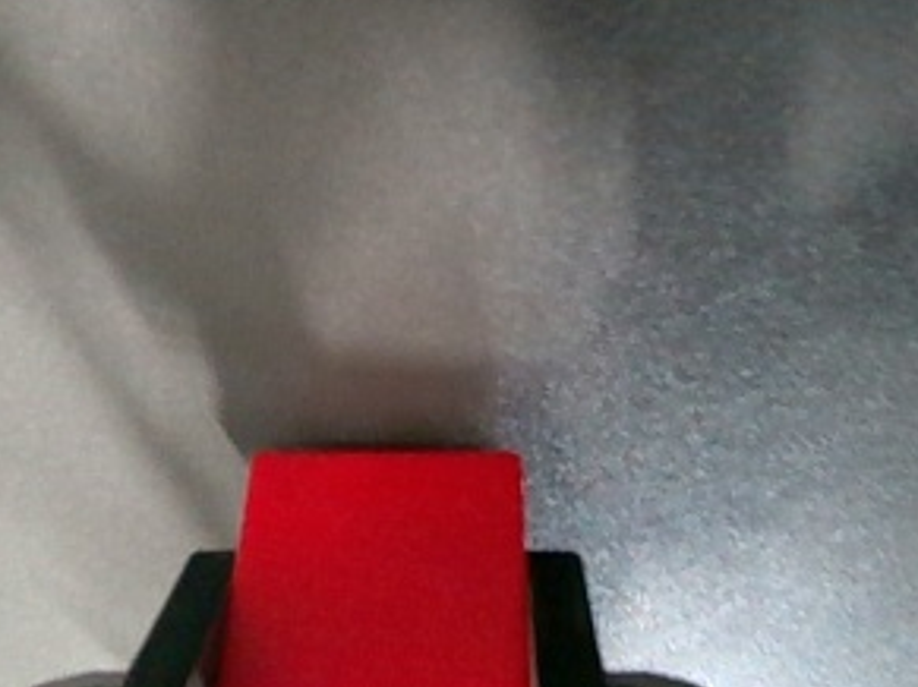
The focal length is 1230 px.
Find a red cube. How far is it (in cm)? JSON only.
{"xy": [376, 669], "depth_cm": 13.6}
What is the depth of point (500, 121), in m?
0.117
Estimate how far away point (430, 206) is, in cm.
12.6
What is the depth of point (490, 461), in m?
0.154
